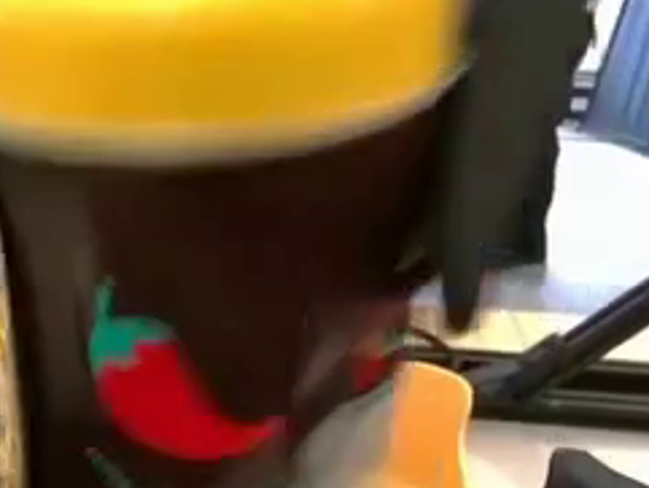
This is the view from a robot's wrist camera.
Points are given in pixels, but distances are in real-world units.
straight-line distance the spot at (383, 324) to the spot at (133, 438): 1 inch.
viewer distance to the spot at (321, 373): 3 inches.
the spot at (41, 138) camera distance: 3 inches.
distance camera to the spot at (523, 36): 3 inches.
